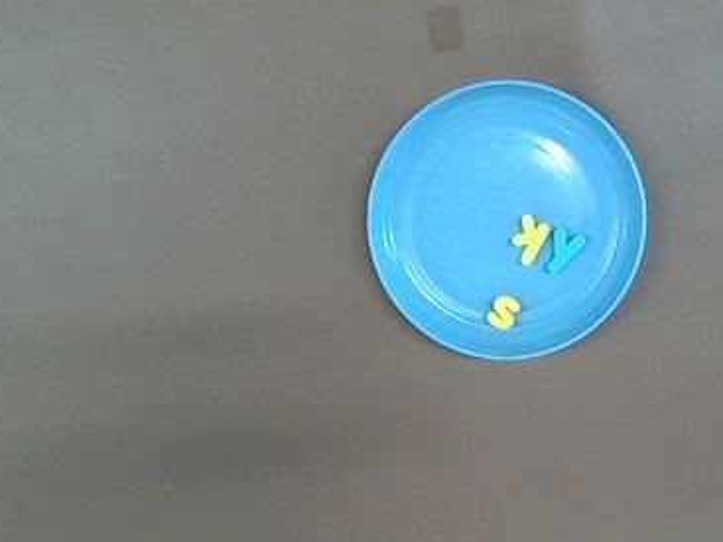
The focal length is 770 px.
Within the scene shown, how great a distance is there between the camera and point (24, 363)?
2.061ft

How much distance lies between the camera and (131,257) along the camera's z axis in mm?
604

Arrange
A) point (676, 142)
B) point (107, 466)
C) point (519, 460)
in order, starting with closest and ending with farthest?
point (676, 142) → point (519, 460) → point (107, 466)

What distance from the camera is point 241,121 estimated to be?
57.7cm

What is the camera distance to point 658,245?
541mm

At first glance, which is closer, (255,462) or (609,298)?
(609,298)

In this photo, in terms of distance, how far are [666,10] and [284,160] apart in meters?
0.295

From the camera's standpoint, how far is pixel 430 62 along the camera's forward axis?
0.550 metres

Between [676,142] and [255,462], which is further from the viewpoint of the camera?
[255,462]

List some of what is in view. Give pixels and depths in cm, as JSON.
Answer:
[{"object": "blue plate", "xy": [461, 200], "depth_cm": 55.2}]

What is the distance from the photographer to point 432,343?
0.576m

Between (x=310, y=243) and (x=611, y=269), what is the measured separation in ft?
0.732

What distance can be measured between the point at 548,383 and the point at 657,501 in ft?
0.421

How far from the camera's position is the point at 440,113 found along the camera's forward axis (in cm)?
53.6

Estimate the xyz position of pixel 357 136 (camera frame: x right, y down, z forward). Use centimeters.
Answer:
(-0.1, -9.8, 56.5)

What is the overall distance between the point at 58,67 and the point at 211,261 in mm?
178

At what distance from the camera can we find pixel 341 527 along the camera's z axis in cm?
60.7

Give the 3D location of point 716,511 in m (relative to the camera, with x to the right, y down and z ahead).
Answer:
(0.276, 0.188, 0.560)
